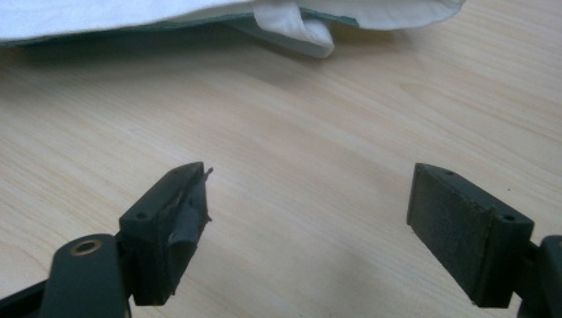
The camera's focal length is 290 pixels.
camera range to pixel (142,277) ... 6 centimeters
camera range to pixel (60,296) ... 5 centimeters
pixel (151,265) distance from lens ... 6 centimeters
